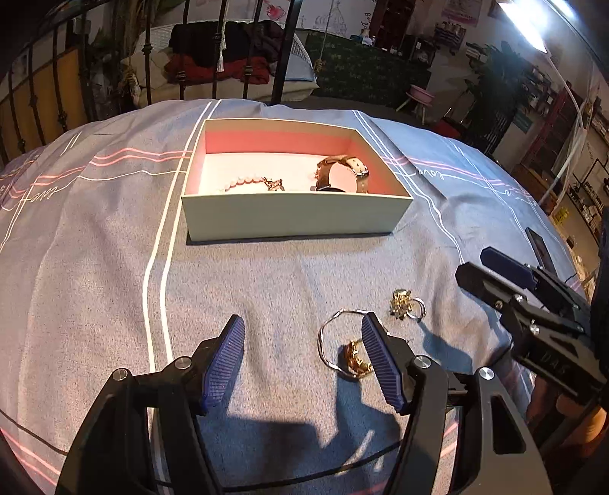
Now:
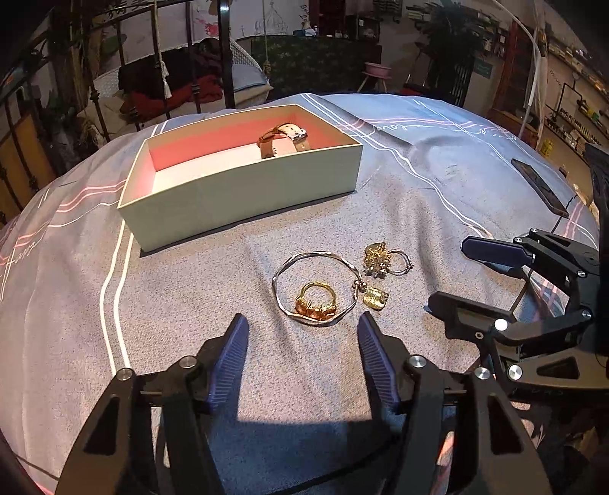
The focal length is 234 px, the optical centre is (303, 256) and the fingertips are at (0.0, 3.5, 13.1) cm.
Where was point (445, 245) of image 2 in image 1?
[454, 303]
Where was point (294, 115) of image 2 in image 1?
[350, 139]
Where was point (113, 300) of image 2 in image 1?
[159, 287]
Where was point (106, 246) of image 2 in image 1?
[148, 222]
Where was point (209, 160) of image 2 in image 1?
[260, 159]
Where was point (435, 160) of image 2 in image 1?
[461, 218]
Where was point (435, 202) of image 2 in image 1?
[455, 262]
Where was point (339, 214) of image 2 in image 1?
[377, 254]
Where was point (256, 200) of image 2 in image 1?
[310, 224]
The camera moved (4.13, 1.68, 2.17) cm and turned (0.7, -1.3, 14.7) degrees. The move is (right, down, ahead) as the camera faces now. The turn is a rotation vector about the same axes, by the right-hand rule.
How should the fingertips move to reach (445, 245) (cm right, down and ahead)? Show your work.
Same point in image 1: (454, 303)
Lens distortion: too large to triangulate
Depth by eye ≈ 15.6 cm
Right of the camera ≈ 10.8 cm
Down from the camera ≈ -0.9 cm
Offset = (right, down, depth) - fingertips = (10.8, -0.9, 15.6) - (0.0, 3.5, 13.1) = (10.8, -4.4, 2.5) cm
If I closed now, would that point be between the fingertips? no
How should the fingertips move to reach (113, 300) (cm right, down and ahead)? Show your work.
Same point in image 1: (159, 287)
Lens distortion: too large to triangulate
Depth by eye ≈ 12.2 cm
Right of the camera ≈ -13.4 cm
Down from the camera ≈ 3.1 cm
Offset = (right, down, depth) - fingertips = (-13.4, 3.1, 12.2) - (0.0, 3.5, 13.1) = (-13.4, -0.4, -0.9) cm
If I closed now, would that point be between the fingertips? no
